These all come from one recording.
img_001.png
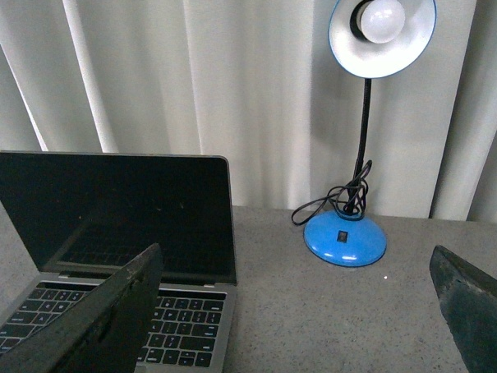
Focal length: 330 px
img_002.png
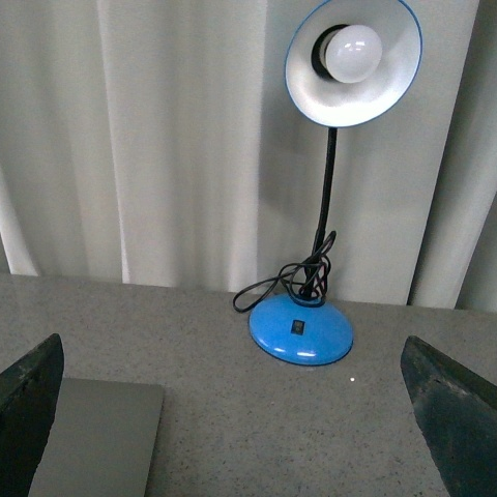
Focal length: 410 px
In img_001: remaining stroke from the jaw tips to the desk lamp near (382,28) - 0.322 m.
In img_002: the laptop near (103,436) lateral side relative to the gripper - Left.
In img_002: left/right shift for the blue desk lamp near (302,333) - 0.129 m right.
